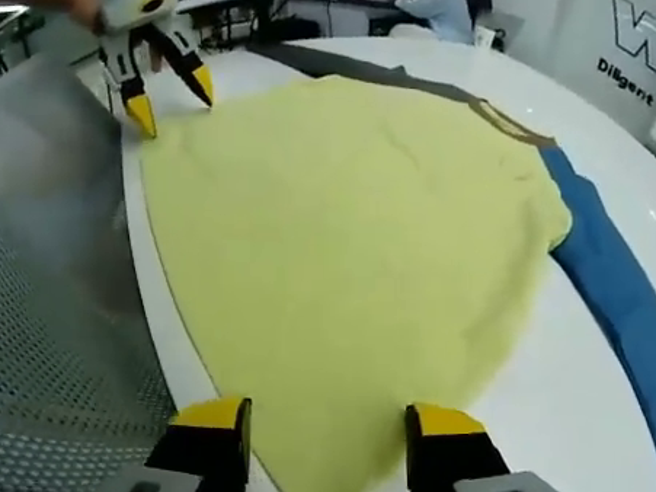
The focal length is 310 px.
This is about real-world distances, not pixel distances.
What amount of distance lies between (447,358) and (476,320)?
0.031m

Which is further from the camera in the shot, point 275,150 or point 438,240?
point 275,150

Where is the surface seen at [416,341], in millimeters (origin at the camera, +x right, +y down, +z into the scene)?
(45, 48, 146)

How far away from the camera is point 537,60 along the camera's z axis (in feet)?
5.521

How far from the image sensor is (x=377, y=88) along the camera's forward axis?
1.215 feet

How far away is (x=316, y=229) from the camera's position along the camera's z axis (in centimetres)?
19.4

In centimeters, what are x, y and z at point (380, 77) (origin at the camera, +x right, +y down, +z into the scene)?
(7.8, -25.1, 40.6)

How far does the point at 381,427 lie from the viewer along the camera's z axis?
118mm

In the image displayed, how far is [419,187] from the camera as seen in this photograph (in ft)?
0.746

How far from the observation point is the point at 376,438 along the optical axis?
0.374 ft

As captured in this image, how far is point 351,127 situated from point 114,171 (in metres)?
0.233

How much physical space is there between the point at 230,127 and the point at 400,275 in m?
0.224

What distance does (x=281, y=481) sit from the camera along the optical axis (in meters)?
0.100

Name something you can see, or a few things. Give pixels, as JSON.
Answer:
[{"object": "white wall", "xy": [597, 0]}]

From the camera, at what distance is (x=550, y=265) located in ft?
0.607

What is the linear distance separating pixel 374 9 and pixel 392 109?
2.033 metres

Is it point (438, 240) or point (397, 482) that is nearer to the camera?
point (397, 482)

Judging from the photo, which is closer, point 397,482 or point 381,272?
point 397,482
